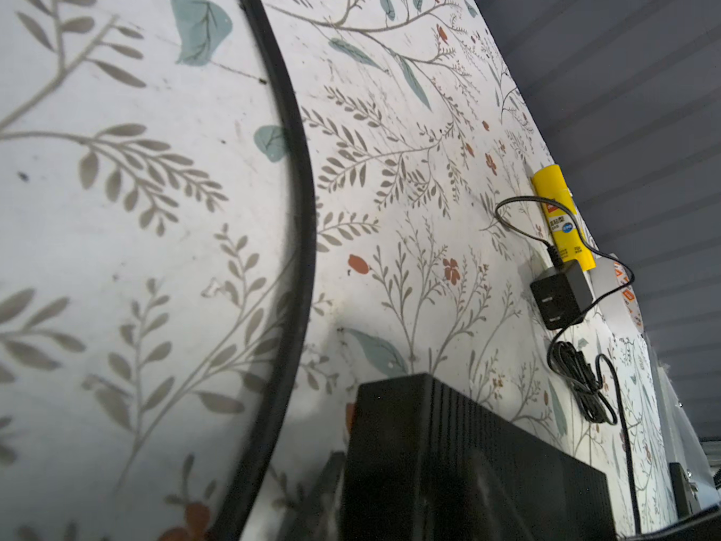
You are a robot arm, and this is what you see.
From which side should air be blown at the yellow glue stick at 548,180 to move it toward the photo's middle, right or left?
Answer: right
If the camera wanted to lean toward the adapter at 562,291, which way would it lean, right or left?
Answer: right
